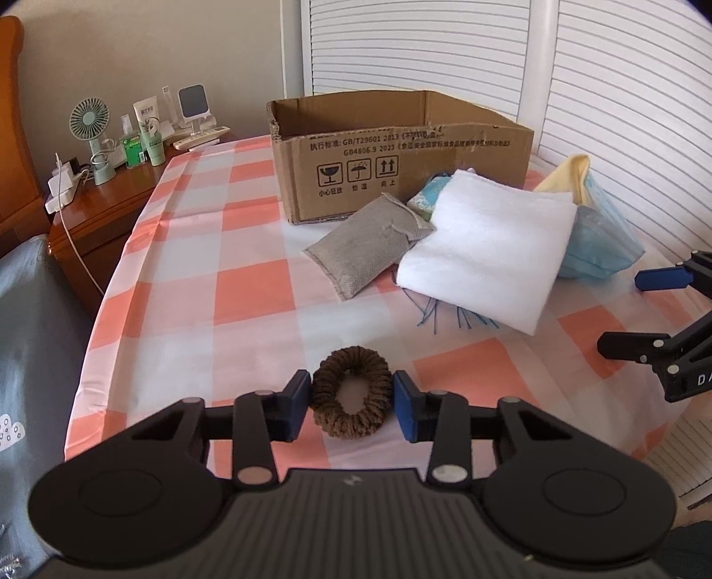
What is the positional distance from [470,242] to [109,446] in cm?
21.1

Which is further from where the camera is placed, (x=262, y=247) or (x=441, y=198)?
(x=262, y=247)

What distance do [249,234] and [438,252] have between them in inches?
6.35

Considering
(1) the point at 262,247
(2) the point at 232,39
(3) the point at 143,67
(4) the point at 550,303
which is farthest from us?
(2) the point at 232,39

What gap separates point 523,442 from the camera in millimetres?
67

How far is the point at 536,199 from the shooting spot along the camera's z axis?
0.200m

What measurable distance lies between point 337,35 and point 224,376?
3.178 feet

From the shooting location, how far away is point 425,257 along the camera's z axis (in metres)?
0.213

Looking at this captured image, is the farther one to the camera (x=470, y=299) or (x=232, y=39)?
(x=232, y=39)

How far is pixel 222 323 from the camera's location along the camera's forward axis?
0.204 m

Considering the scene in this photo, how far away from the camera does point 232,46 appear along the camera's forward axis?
2.424ft

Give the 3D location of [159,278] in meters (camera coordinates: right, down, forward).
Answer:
(-0.154, -0.017, 0.235)

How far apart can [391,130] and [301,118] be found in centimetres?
25.2

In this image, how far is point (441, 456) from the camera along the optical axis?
6.7 centimetres

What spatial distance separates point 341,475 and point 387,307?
15.6cm

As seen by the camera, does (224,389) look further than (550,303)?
No

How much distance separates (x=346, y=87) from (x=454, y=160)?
0.734m

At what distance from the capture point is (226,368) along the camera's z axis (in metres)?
0.180

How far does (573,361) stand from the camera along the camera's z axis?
0.170 m

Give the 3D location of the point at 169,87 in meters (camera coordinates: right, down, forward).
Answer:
(-0.525, -0.611, 0.702)

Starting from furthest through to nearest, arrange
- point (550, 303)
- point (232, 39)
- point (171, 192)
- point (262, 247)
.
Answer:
point (232, 39) > point (171, 192) > point (262, 247) > point (550, 303)

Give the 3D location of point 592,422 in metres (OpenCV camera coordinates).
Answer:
(0.133, 0.068, 0.139)

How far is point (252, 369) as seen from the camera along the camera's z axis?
7.06 inches
